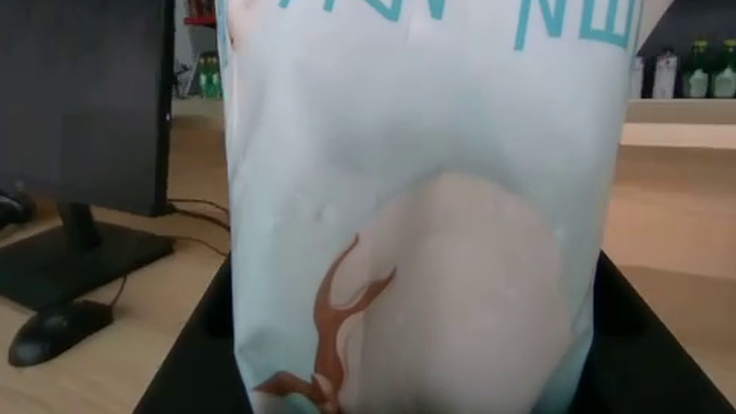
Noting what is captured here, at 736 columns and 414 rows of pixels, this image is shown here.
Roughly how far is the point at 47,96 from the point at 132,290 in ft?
0.784

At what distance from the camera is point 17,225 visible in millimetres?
795

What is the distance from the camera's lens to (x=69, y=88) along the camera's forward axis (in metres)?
0.481

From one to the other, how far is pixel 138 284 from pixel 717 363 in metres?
0.614

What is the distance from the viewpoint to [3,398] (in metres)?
0.423

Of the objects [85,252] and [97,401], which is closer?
[97,401]

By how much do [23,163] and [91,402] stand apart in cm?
27.9

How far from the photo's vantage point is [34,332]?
47.6 centimetres

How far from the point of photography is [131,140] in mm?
449

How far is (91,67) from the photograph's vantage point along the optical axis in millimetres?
462

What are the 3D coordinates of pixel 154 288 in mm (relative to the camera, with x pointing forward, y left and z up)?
(595, 259, -100)

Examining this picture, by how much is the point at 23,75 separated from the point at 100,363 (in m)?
0.319

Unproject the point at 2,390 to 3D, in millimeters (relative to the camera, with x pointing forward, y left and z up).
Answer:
(432, 325, -163)

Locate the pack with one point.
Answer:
(418, 194)

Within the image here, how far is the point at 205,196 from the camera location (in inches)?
28.30

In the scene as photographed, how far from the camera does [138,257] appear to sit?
2.125 ft

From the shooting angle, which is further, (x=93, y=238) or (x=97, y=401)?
(x=93, y=238)
